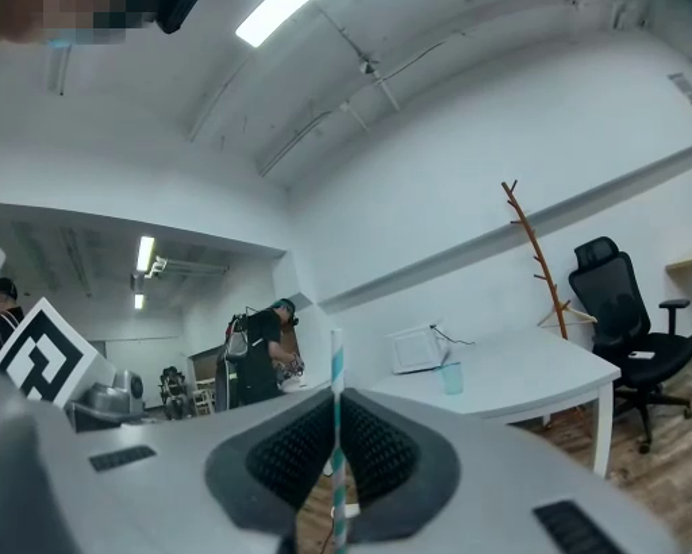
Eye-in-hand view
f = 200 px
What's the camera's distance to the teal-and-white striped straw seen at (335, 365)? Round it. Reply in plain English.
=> The depth is 10 centimeters.
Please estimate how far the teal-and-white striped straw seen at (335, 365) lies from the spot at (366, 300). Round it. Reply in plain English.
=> ~187 centimeters
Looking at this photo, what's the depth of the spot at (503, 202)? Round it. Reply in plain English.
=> Looks like 123 centimeters.
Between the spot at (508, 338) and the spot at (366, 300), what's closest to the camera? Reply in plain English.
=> The spot at (508, 338) is nearer the lens.
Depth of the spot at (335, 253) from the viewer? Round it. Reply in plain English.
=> Looks like 203 centimeters.
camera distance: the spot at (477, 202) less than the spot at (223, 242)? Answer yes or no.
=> Yes
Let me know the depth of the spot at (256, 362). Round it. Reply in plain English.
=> I'd estimate 128 centimeters.
